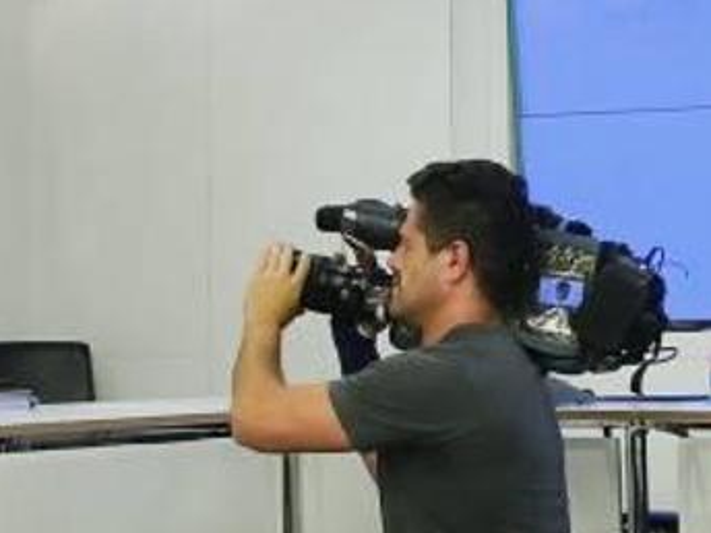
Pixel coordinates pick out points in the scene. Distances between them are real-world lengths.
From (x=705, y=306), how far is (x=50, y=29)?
247 cm

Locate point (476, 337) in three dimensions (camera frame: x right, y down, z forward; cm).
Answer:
(20, 12, 409)

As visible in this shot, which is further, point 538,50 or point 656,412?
point 538,50

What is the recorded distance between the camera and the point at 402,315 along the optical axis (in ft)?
13.9

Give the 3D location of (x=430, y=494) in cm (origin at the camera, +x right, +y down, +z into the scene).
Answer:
(12, 37, 406)

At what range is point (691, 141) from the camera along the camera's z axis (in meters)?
6.94

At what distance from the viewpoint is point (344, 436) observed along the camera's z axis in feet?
13.1

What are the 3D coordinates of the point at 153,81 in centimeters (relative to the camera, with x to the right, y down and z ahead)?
(-62, -57, 793)

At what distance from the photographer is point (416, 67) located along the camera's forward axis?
24.2 feet

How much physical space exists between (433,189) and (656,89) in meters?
2.99

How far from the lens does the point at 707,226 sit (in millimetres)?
6908

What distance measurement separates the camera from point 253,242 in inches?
304

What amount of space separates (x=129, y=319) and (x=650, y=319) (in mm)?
3510

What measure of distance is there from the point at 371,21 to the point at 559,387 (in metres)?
2.69

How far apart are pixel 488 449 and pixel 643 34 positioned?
316 cm

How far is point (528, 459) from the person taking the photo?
4086mm

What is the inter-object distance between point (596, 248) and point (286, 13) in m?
3.24

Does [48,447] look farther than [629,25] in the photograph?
No

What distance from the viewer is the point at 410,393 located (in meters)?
3.98

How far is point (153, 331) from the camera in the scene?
7.91 m

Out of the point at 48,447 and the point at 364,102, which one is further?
the point at 364,102
